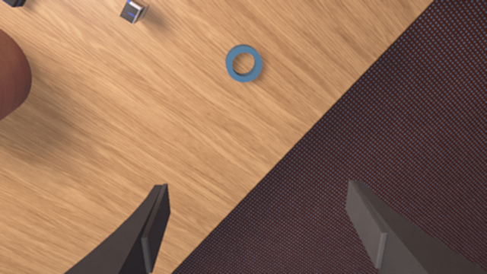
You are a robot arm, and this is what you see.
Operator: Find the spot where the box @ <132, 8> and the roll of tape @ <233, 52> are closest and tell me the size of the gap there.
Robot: 4.5 inches
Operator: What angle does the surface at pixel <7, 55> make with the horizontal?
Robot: 88°
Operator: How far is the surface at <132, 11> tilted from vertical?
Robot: 90°
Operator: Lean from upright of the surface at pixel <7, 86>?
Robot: 2°
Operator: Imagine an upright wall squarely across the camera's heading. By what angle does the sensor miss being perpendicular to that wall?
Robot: 25°
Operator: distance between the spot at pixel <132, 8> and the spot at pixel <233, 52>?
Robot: 5.2 inches
